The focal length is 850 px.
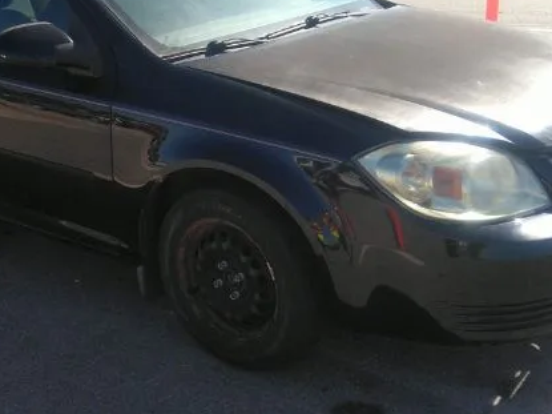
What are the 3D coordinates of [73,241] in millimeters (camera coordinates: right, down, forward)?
(-843, 146, 3486)

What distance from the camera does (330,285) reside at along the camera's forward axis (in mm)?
2821

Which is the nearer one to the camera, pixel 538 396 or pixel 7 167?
pixel 538 396

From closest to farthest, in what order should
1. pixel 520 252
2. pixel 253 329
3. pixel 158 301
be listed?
pixel 520 252
pixel 253 329
pixel 158 301

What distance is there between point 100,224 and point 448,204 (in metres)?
1.40

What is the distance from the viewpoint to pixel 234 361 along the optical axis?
3126 mm

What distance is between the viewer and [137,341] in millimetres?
3376

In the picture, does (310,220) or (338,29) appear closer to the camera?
(310,220)

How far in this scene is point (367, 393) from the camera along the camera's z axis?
3034 mm

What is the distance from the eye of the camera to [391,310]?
2.72 metres

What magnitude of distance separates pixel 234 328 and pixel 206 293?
160 millimetres

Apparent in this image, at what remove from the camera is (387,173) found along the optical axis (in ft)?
8.67

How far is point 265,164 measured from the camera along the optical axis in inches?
109

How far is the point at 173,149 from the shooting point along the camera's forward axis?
9.68 ft

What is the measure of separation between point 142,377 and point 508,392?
1278 millimetres

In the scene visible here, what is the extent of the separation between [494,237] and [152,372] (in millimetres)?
1345

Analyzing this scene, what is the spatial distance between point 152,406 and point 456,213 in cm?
123

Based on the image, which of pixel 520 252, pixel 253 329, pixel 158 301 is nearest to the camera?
pixel 520 252

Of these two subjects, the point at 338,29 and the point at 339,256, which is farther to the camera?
the point at 338,29

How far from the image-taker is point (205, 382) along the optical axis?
3.09 m

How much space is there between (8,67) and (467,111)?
6.02 ft

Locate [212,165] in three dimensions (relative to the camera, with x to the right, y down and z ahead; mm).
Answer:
(-216, -139, 2856)

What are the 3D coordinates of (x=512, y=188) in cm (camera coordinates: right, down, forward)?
(72, -6, 269)
